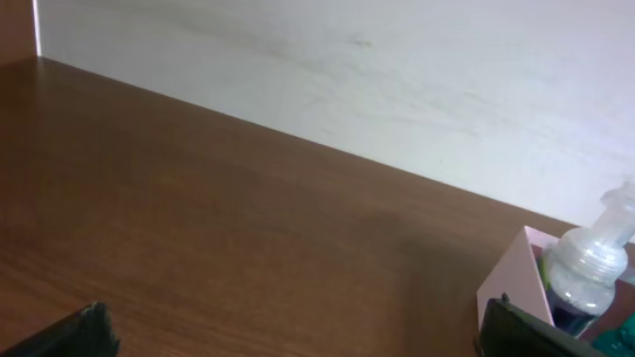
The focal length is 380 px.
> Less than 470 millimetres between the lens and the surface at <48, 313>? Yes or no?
Yes
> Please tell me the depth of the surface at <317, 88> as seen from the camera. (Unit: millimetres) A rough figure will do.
605
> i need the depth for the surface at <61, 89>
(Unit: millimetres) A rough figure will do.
562
